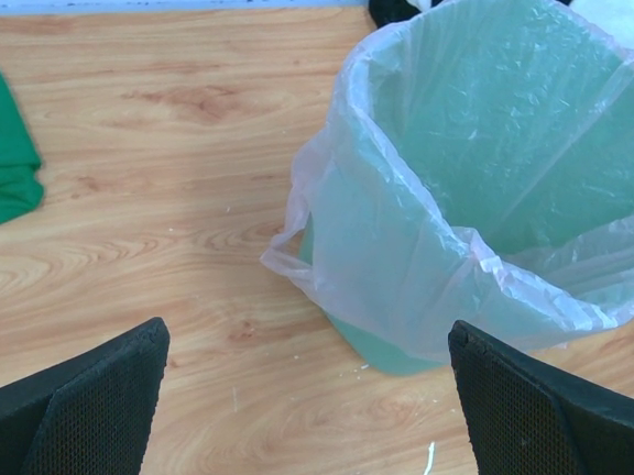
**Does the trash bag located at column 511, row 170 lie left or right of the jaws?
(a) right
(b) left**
(a)

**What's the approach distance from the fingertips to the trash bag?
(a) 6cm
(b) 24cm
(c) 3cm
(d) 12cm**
(b)

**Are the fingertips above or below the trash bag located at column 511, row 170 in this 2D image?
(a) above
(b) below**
(b)

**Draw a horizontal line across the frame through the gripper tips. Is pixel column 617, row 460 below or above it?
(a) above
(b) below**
(b)

